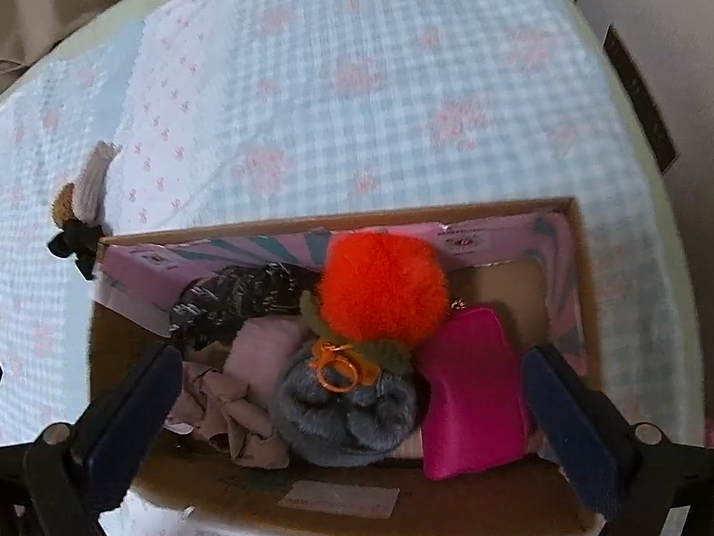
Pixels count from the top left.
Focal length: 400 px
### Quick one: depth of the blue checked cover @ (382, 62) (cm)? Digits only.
32.4

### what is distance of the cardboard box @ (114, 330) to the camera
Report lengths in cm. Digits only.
23.7

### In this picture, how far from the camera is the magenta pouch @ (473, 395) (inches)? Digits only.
7.6

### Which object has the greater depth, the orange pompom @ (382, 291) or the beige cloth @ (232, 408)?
beige cloth

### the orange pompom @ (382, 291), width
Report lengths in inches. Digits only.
2.6

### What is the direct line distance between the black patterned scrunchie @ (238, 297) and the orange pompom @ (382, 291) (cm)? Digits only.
10.8

